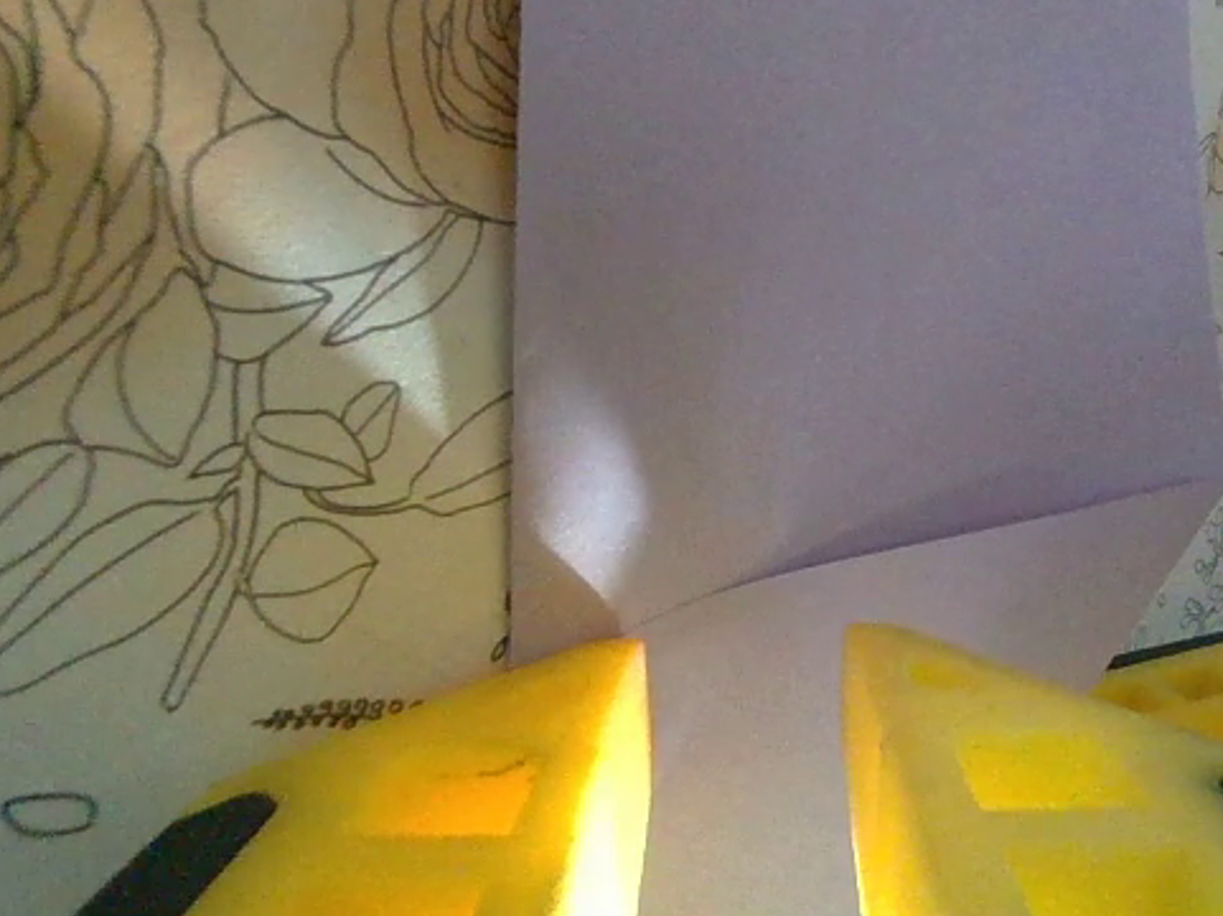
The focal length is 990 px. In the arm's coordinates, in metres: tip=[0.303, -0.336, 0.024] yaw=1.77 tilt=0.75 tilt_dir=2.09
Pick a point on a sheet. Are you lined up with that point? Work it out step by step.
Sheet: at (845, 161)
Where the gripper would land if lowered vertically: (699, 648)
Gap right in the image ≈ 0.019 m
Gap up in the image ≈ 0.046 m
Image right, in the arm's axes = (cos(yaw), sin(yaw)) = (cos(1.77), sin(1.77)) = (-0.198, 0.980)
Image up, in the arm's axes = (-sin(yaw), cos(yaw)) = (-0.980, -0.198)
Move = gap right × image right + gap up × image up = 0.019 × (-0.198, 0.980) + 0.046 × (-0.980, -0.198) = (-0.049, 0.010) m
Goal = tip + move = (0.303, -0.336) + (-0.049, 0.010) = (0.254, -0.326) m
Length of the move = √((-0.049)² + 0.010²) = 0.050 m
Lined up (within 0.02 m)? 0.050 ≥ 0.02, so no
